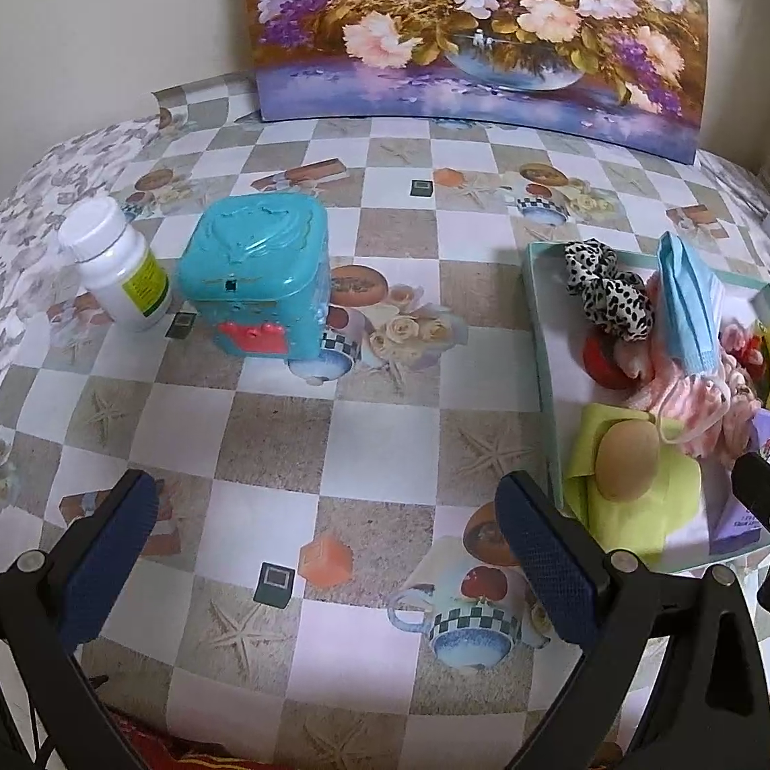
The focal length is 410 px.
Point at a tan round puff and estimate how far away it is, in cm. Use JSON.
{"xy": [627, 459], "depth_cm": 18.0}
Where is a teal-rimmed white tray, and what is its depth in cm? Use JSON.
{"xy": [538, 313], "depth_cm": 23.6}
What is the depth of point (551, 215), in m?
0.32
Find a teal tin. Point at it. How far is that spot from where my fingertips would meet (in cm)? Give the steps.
Where the fingertips would meet: pixel (323, 465), depth ≈ 13.1 cm
Teal tin: pixel (259, 283), depth ≈ 20.6 cm
Forward = object depth − fingertip depth = 20.6 − 13.1 = 7.5 cm
Right of the fingertips ≈ -3.2 cm
Down from the fingertips ≈ -7.3 cm
Total distance = √(forward² + right² + down²) = √(7.5² + (-3.2)² + (-7.3)²) = 10.9 cm
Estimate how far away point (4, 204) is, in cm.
50.8
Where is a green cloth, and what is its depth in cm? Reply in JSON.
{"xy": [628, 528], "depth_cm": 17.7}
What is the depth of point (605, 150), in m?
0.36
